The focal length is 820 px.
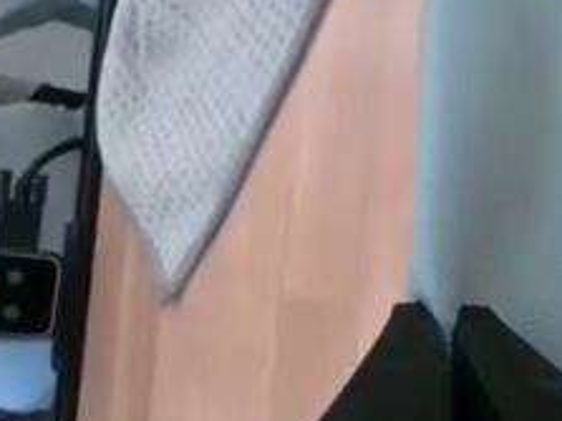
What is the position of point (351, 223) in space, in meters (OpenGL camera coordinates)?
(0.022, -0.004, -0.250)

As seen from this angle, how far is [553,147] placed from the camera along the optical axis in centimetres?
11.6

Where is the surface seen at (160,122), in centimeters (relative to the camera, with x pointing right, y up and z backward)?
(-5.4, 4.0, -38.1)

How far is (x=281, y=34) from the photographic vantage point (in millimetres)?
296

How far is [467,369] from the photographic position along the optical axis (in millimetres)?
88

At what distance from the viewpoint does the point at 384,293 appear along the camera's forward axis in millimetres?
232

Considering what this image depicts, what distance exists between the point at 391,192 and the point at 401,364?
15.2 centimetres

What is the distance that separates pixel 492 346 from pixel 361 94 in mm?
171

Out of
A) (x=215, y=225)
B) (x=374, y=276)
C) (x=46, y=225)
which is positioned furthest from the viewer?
(x=46, y=225)

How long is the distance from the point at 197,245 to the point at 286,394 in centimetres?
8.7

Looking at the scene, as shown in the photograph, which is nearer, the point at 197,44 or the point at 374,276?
the point at 374,276

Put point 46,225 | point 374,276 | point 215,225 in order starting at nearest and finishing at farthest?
point 374,276 < point 215,225 < point 46,225

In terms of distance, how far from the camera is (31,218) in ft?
1.49

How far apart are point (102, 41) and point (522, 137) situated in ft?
1.30

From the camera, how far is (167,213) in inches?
14.29

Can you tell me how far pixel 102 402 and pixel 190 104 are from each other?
0.511 ft

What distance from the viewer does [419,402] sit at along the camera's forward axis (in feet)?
0.25

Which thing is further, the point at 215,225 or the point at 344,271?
the point at 215,225

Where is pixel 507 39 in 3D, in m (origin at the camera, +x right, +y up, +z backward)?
(0.034, 0.025, -0.118)

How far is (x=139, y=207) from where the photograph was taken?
0.38 m

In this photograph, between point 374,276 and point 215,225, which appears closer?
point 374,276

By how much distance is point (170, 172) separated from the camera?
0.36m

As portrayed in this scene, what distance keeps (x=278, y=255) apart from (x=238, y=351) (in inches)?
1.65
